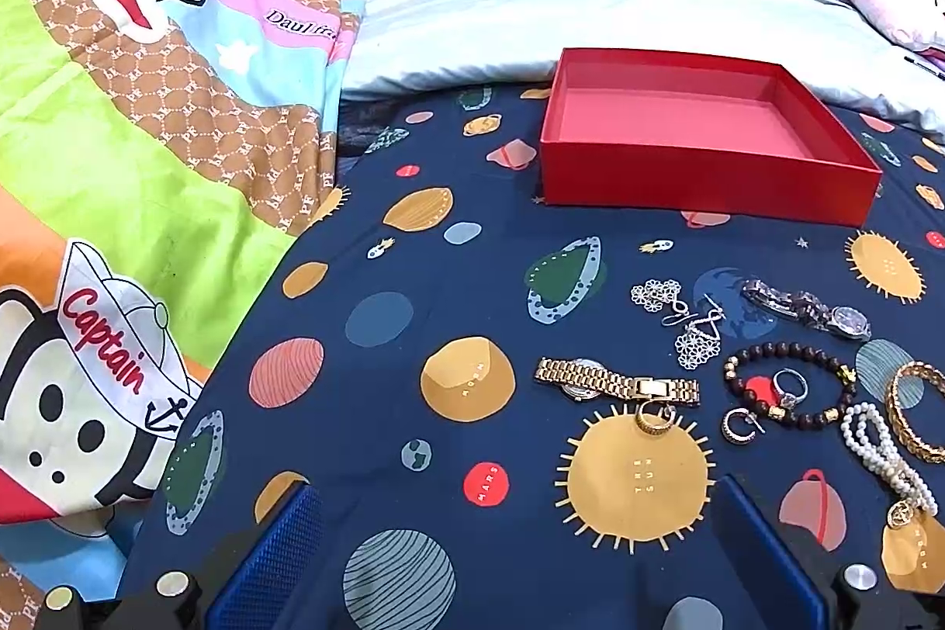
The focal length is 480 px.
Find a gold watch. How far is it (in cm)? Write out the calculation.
Pixel: (614, 384)
Edges: (534, 376), (697, 385)
Apparent size = √((697 − 534)² + (385 − 376)²) = 163 px
Real size ≈ 7.8 cm
Distance from the camera = focal length × real size / apparent size = 480 × 7.8 / 163 = 23.0 cm
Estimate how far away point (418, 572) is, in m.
0.170
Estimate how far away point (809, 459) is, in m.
0.182
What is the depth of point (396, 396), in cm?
22.8
